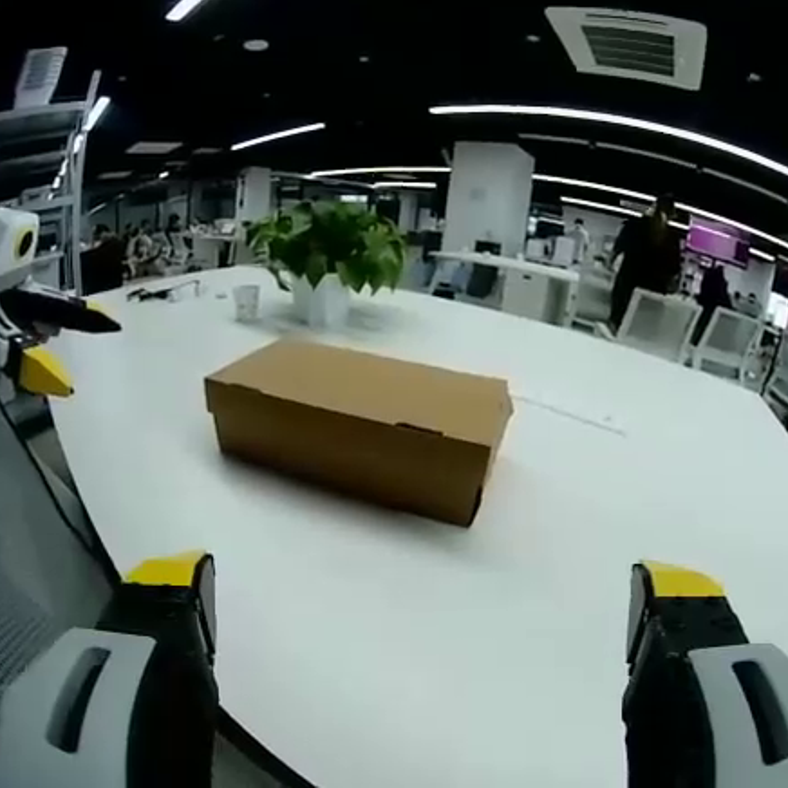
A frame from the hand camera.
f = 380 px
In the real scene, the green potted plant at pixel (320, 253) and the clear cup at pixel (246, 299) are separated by 253 mm, point to point.
